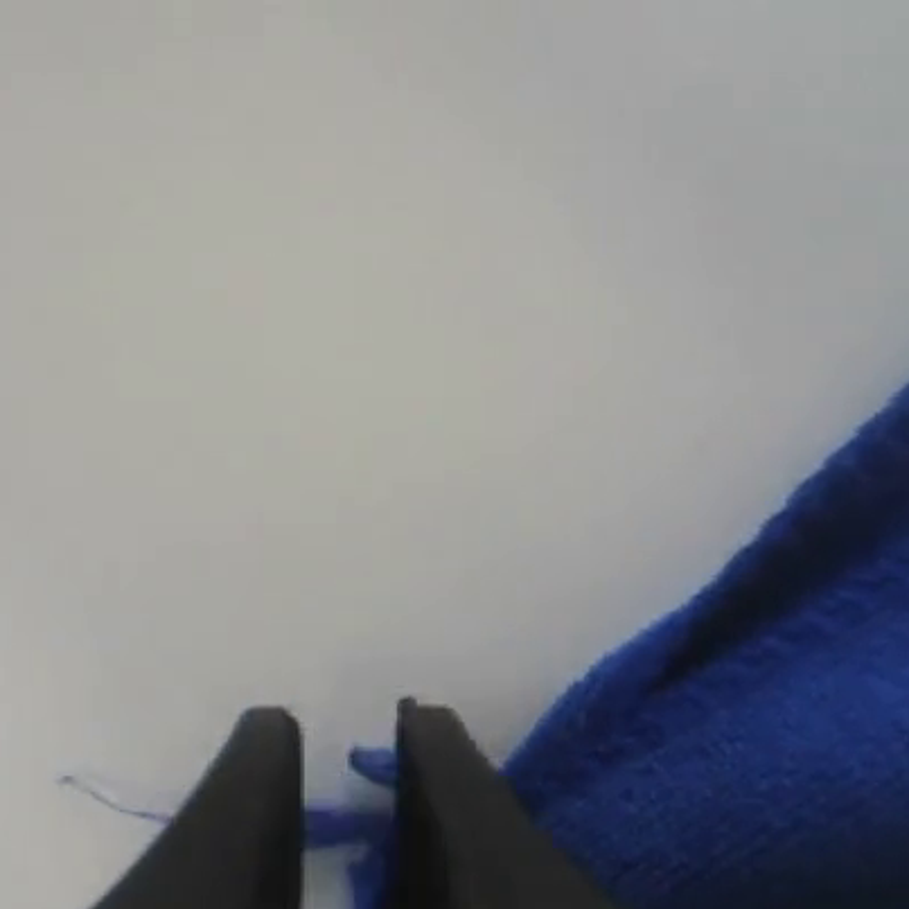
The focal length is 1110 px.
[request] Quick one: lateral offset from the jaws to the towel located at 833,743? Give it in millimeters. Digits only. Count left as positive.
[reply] -48
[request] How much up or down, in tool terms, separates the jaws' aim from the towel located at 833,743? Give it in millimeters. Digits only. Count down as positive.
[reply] -10
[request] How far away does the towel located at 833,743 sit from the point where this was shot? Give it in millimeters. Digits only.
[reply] 110
